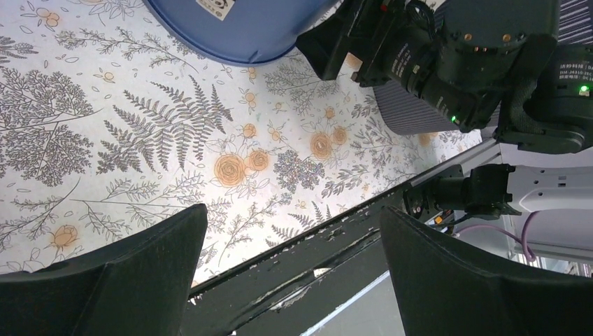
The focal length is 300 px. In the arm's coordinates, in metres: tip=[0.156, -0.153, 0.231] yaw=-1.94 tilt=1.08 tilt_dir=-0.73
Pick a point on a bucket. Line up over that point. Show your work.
Bucket: pixel (243, 31)
Spot straight below the gripper: (186, 203)
Offset right in the picture ≈ 0.037 m
Offset up in the picture ≈ 0.183 m
Picture right, in the arm's axes = (cos(yaw), sin(yaw)) = (cos(-1.94), sin(-1.94)) = (-0.361, -0.933)
Picture up, in the arm's axes = (-sin(yaw), cos(yaw)) = (0.933, -0.361)
Move = offset right × picture right + offset up × picture up = 0.037 × (-0.361, -0.933) + 0.183 × (0.933, -0.361) = (0.157, -0.101) m
Target = tip + move = (0.156, -0.153) + (0.157, -0.101) = (0.313, -0.254) m
Distance to move = √(0.157² + (-0.101)²) = 0.187 m
Lined up before moving (within 0.02 m)? 0.187 ≥ 0.02, so no
